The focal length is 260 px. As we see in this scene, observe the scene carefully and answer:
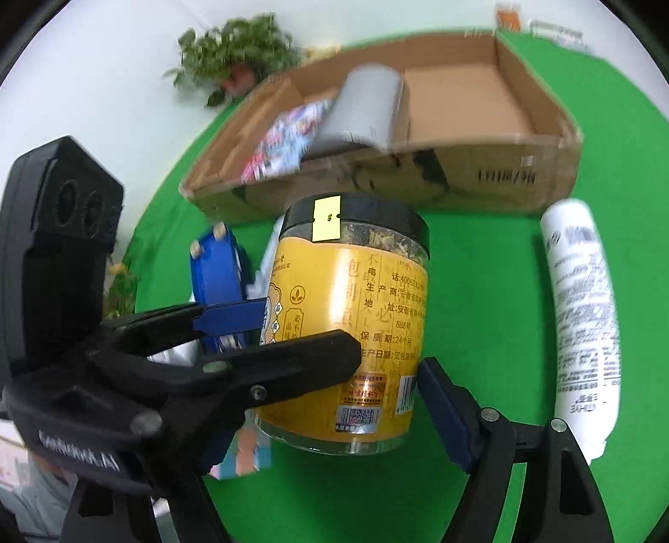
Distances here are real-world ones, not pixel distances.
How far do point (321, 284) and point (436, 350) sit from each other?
105mm

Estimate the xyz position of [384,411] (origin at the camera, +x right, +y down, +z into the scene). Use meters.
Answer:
(0.021, 0.058, 0.097)

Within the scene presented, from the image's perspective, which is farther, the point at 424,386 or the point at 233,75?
the point at 233,75

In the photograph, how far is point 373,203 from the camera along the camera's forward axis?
113mm

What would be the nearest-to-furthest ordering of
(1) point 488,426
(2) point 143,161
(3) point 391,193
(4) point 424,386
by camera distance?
1. (1) point 488,426
2. (4) point 424,386
3. (3) point 391,193
4. (2) point 143,161

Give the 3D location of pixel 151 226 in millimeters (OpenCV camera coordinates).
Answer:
(-429, -114, 504)

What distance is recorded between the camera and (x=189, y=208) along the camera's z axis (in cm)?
40.1

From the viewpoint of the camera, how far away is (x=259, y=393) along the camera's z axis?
0.219 feet

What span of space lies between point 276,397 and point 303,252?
2.48 inches

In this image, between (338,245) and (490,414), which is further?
(338,245)

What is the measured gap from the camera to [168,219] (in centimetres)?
44.7

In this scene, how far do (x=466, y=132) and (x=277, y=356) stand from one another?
0.306 meters

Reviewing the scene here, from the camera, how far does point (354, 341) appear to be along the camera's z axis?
0.091 m

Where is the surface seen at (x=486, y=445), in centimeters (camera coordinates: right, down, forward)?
(4.5, 5.1, 5.5)

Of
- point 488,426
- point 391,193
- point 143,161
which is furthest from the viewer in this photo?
point 143,161

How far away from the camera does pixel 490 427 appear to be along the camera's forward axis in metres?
0.061

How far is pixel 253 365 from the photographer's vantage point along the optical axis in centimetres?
7.0

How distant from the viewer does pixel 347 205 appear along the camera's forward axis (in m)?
0.113

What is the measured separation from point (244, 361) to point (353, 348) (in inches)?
1.55

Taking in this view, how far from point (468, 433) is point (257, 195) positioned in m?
0.263

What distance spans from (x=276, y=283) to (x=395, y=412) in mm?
79

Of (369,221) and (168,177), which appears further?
(168,177)

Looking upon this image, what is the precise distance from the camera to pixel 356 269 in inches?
4.17
